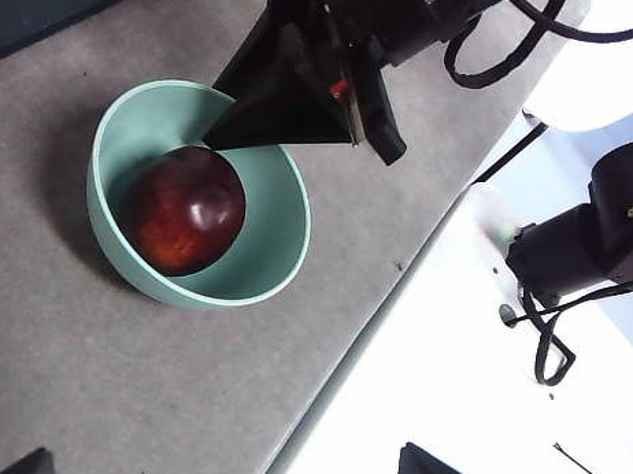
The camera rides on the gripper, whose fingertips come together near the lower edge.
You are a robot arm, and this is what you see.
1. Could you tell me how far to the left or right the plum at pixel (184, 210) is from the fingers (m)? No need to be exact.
I'd say 0.02 m left.
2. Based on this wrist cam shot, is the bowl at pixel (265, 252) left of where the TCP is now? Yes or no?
No
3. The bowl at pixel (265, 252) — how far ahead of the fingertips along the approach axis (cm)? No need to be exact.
23 cm.
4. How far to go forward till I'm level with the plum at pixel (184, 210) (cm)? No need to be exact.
That'd be 19 cm.
